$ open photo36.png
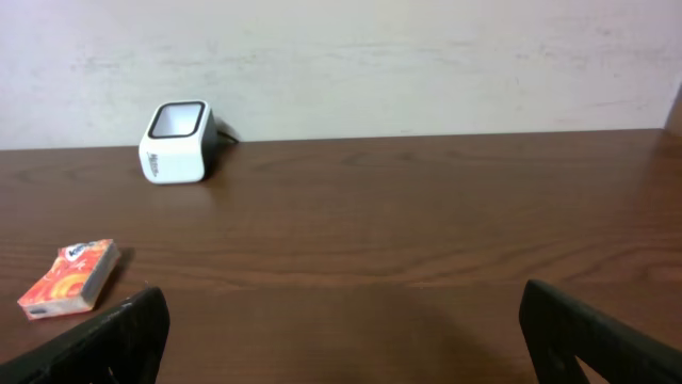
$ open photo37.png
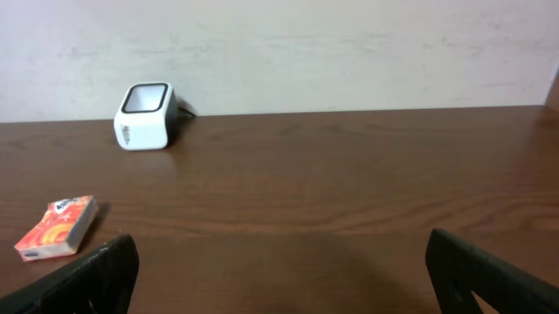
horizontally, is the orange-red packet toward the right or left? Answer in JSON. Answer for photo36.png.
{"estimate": "left"}

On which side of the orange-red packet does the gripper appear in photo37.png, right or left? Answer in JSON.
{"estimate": "right"}

